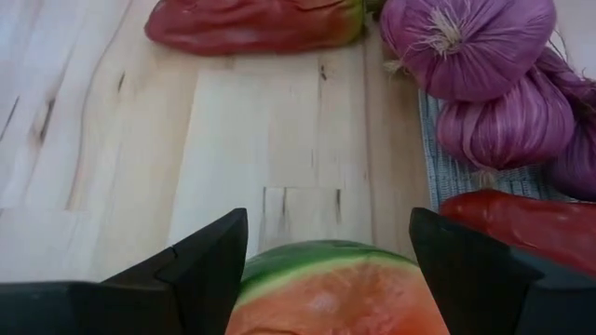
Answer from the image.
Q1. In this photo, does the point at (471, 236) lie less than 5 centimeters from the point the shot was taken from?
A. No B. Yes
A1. A

